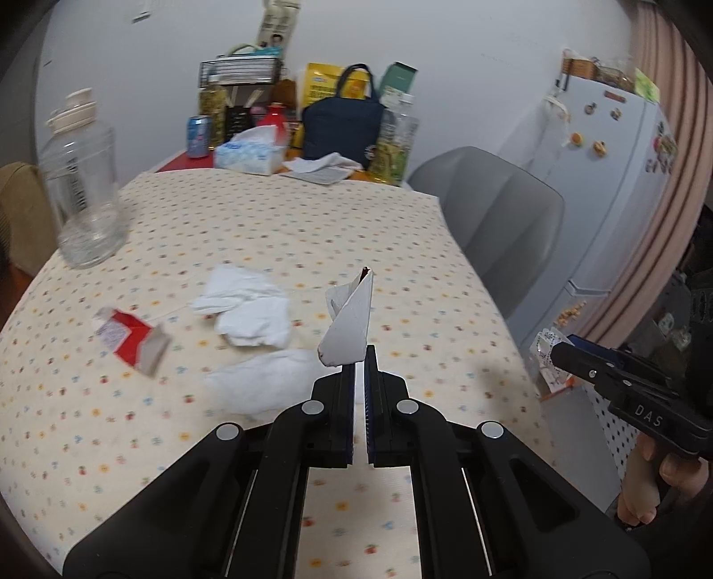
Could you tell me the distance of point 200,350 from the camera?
20.6 centimetres

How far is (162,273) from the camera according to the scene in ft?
0.849

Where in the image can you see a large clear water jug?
[84,196]

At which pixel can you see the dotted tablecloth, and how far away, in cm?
[276,231], 36.8 cm

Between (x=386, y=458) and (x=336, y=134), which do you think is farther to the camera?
(x=336, y=134)

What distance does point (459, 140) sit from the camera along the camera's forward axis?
961 mm

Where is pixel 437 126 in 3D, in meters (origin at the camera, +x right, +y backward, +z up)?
(0.320, -0.918, 0.626)

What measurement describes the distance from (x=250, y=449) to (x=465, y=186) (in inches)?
31.95

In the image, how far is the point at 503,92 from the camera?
812mm

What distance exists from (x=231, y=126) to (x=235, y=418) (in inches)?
32.54

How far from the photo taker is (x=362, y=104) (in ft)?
1.900

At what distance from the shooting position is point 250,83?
630mm

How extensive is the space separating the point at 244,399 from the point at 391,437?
154 mm

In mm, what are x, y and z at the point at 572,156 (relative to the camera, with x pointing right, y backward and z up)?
(889, -764, 530)

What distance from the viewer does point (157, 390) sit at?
0.542 feet

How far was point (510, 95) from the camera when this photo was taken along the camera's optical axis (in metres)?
0.817

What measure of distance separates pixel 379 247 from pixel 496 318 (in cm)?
19.2

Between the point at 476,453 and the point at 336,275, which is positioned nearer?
the point at 476,453

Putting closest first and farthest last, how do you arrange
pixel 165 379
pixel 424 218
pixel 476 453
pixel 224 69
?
pixel 476 453
pixel 165 379
pixel 424 218
pixel 224 69

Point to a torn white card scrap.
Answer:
(348, 327)
